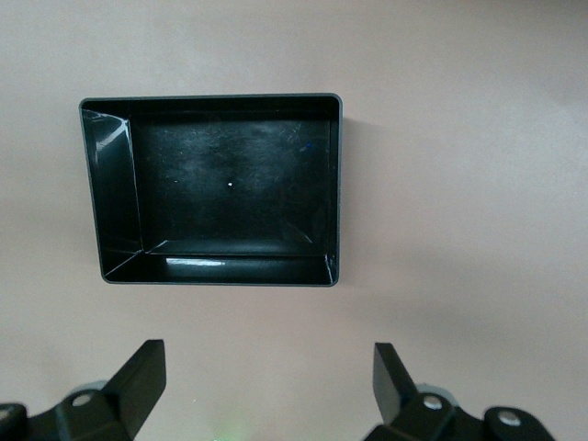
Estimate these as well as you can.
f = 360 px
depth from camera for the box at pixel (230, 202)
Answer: Approximately 55.1 cm
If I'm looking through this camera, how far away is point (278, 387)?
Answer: Approximately 61.4 cm
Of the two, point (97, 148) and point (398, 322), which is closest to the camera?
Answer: Point (97, 148)
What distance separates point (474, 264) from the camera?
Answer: Approximately 55.2 cm
